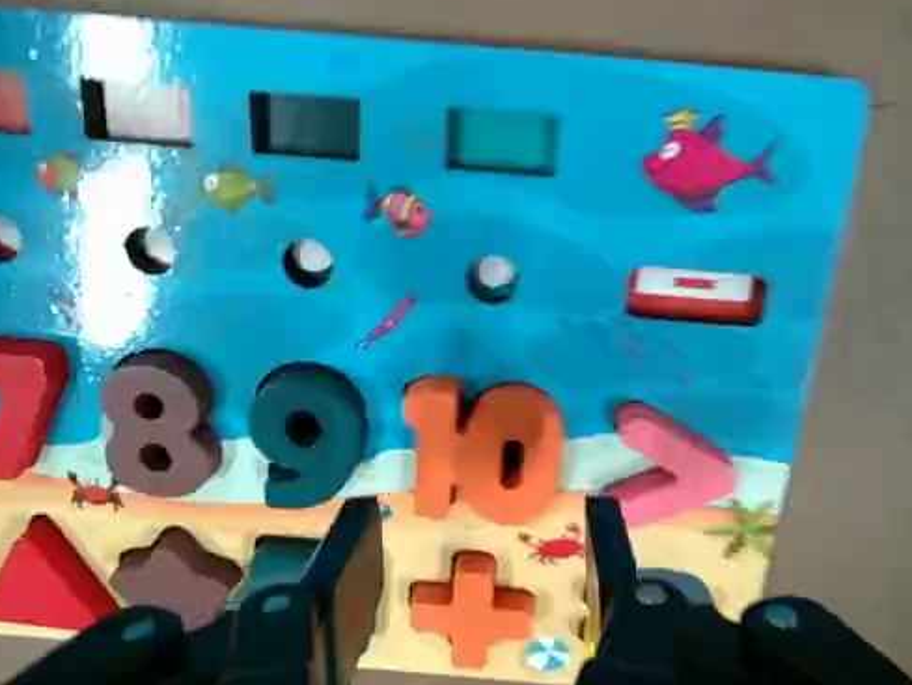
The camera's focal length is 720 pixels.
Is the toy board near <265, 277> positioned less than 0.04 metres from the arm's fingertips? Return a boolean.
False
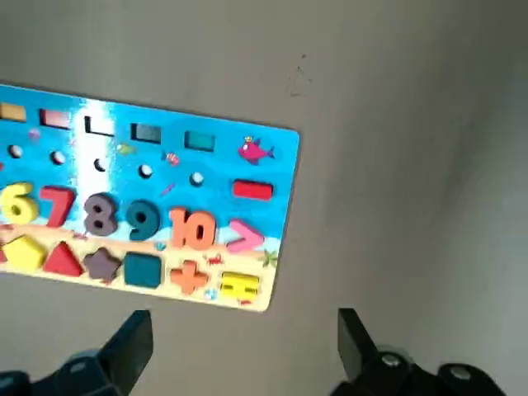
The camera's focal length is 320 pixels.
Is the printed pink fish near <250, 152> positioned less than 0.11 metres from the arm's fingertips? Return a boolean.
False
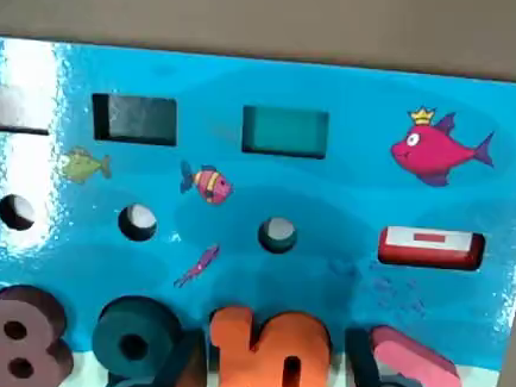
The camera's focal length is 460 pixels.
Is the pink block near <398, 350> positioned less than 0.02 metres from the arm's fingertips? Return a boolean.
False
